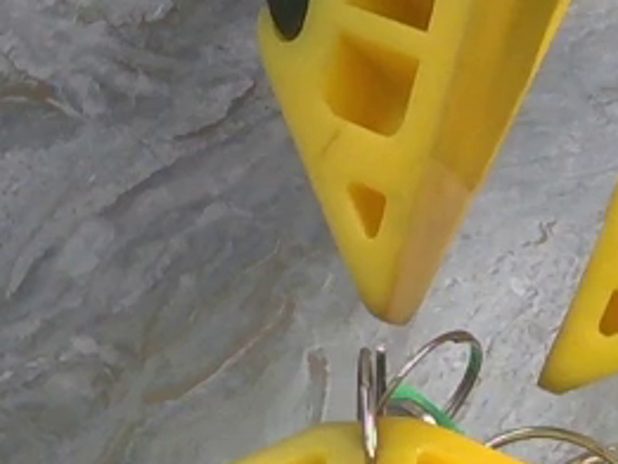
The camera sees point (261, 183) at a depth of 0.324 m.
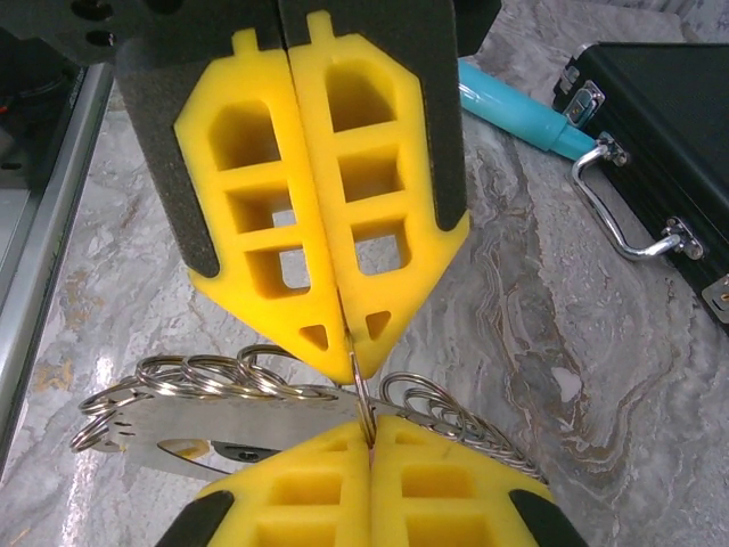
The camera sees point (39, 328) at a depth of 0.234 m.
